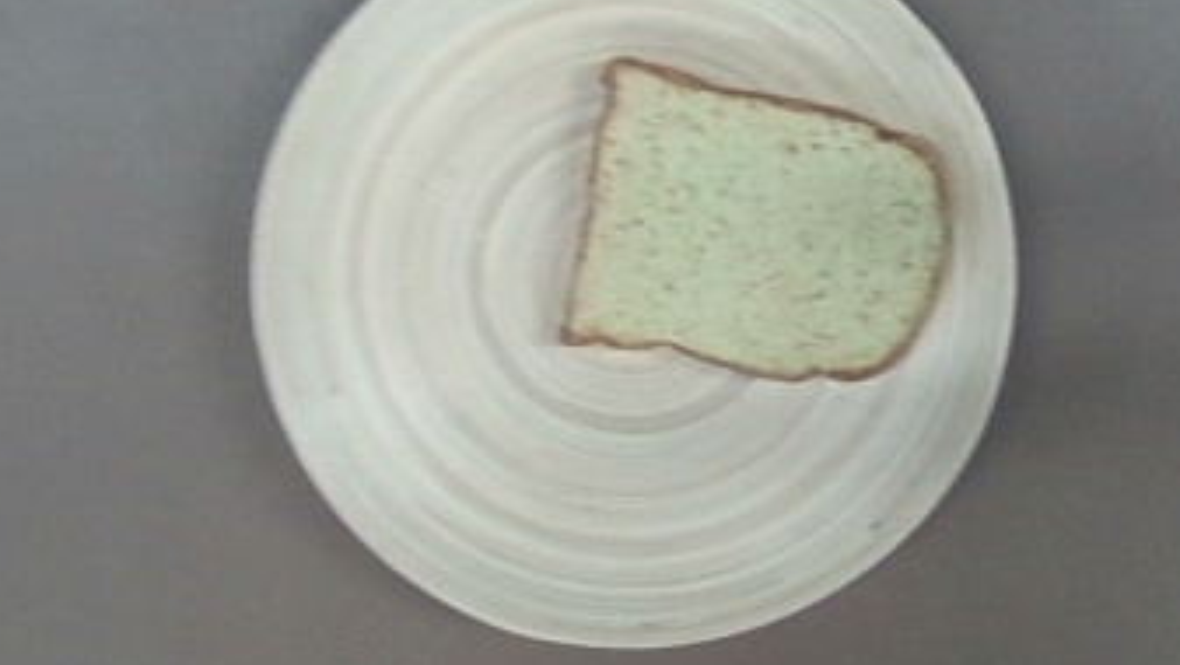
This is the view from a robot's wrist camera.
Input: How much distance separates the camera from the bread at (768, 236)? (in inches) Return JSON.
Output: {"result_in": 21.2}
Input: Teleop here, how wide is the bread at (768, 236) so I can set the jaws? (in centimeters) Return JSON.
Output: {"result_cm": 14.3}
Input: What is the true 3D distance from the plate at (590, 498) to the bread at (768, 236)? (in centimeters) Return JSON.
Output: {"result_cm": 13.5}
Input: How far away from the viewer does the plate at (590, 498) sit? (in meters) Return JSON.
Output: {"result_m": 0.575}
